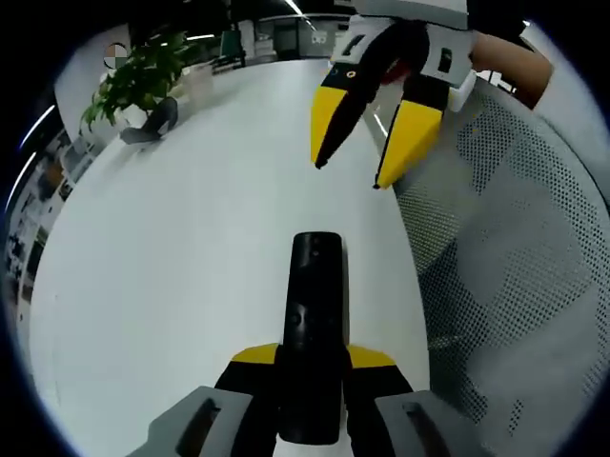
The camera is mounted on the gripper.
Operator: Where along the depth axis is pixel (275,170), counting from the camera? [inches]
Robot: 8.7
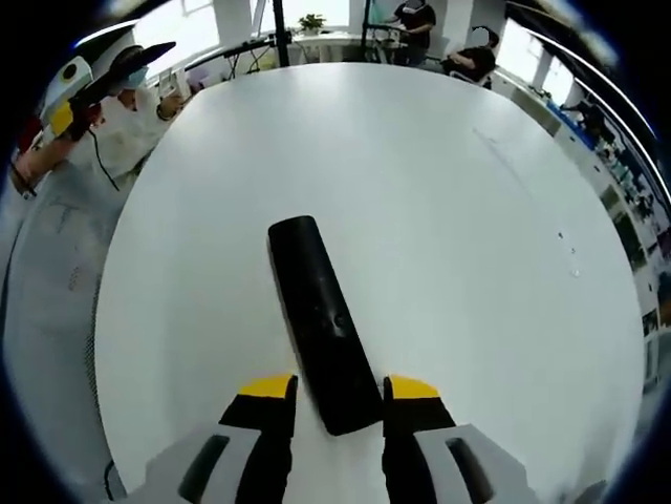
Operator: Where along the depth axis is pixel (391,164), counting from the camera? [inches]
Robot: 8.5
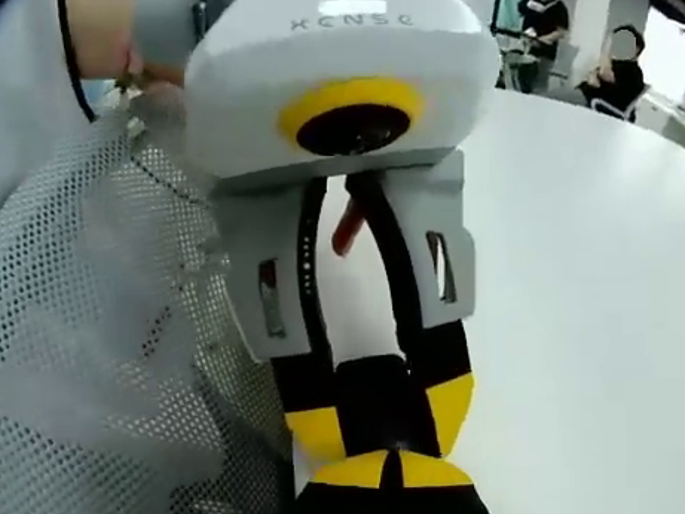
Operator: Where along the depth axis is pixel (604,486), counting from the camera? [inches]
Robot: 3.5
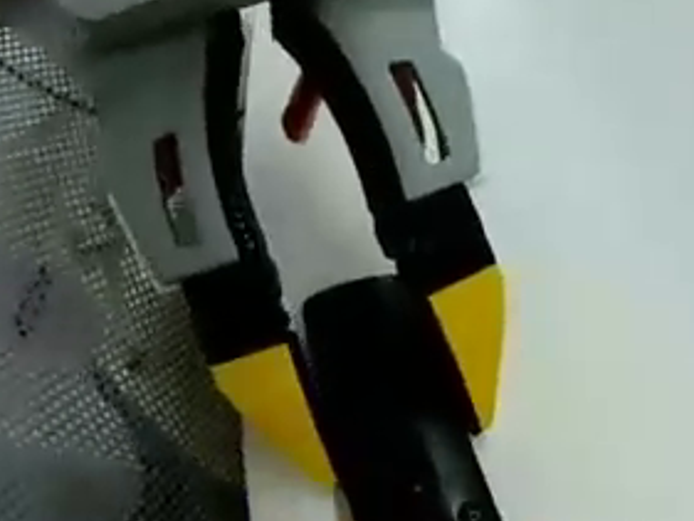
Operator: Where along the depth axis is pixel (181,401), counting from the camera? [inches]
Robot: 7.2
